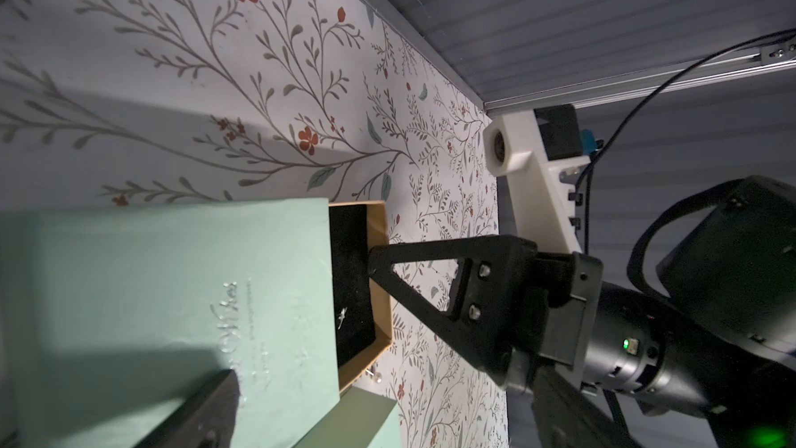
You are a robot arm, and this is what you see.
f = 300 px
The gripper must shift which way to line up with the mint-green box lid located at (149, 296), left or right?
left
